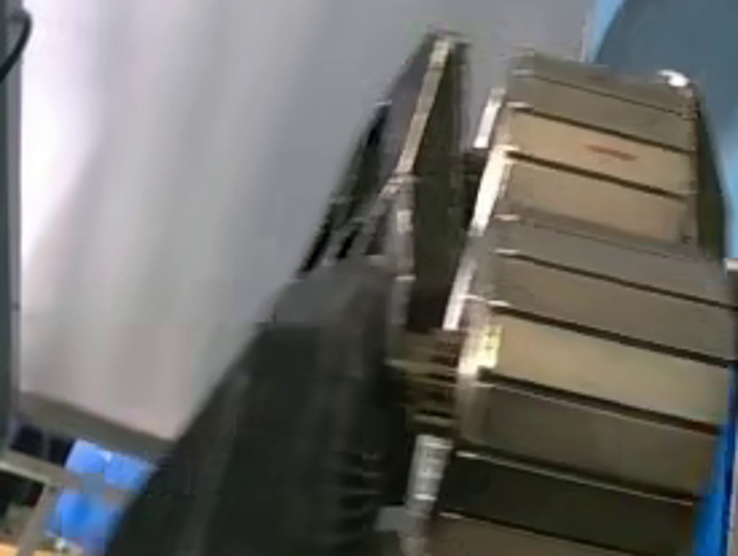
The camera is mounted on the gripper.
distance camera to the spot at pixel <508, 452>: 0.091 m
distance camera to the spot at pixel <103, 235>: 1.102 m
distance camera to the spot at pixel <124, 1>: 0.869 m
distance camera to the spot at pixel <538, 103>: 0.122 m
distance camera to the spot at pixel <114, 259>: 1.130 m
distance camera to the spot at pixel <248, 92>: 0.929 m
the spot at pixel <395, 519> depth from viewpoint: 0.104 m
the spot at pixel <538, 103> distance from the spot at pixel <114, 259>: 1.047 m
